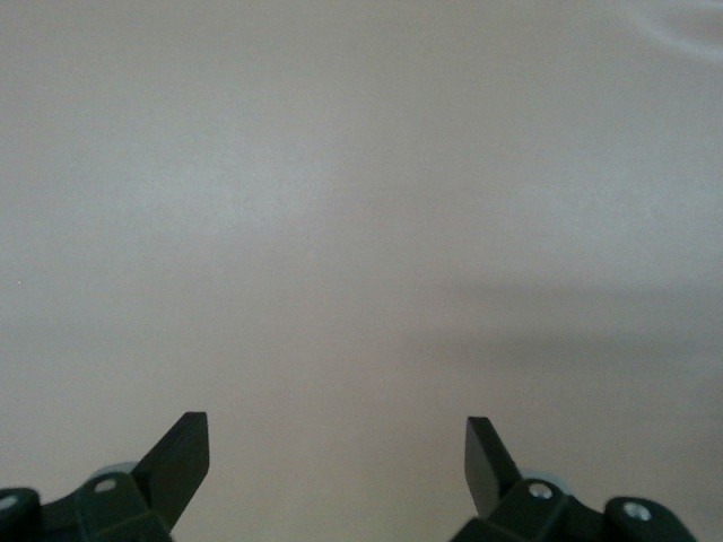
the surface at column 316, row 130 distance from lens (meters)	0.617
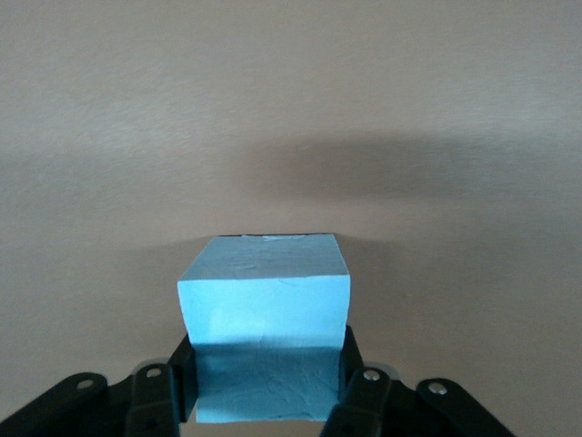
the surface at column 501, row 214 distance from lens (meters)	0.183
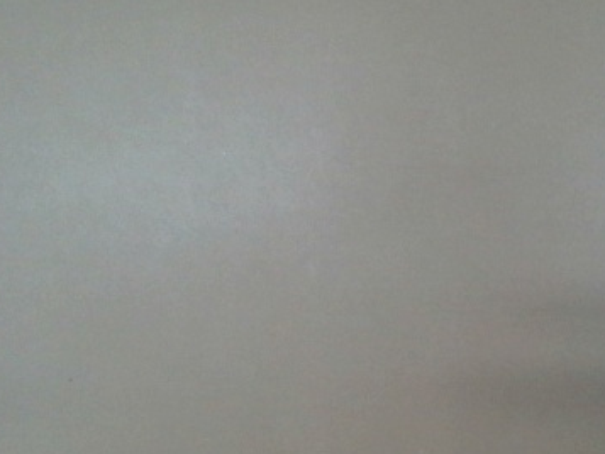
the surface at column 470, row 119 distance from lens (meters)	0.621
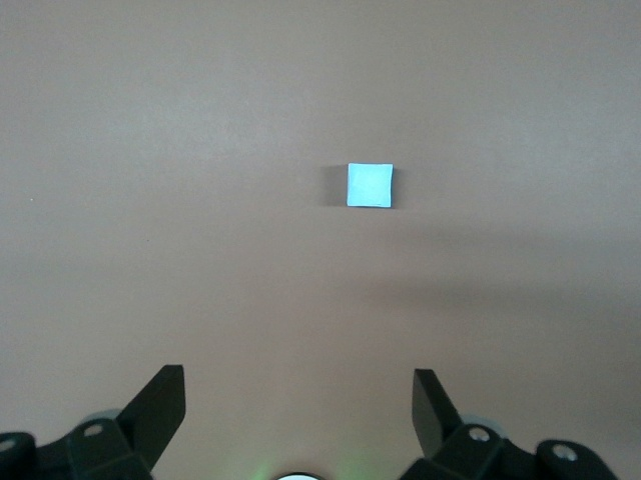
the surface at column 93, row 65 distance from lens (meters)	0.587
